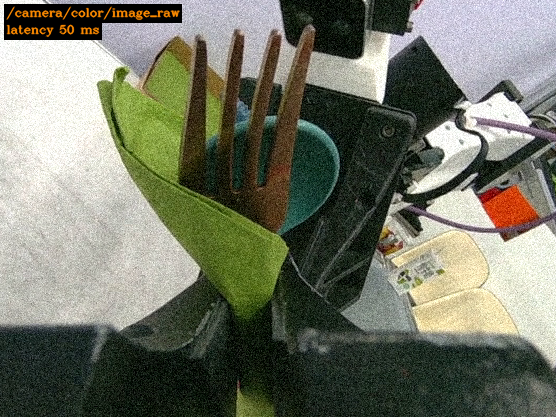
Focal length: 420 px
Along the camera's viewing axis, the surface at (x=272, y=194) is 118 mm out.
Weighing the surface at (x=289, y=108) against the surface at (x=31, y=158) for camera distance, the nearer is the surface at (x=289, y=108).
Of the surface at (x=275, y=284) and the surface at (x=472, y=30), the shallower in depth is the surface at (x=275, y=284).
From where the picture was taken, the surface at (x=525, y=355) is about 34 mm away.
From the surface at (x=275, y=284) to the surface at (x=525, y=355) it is 71 mm.
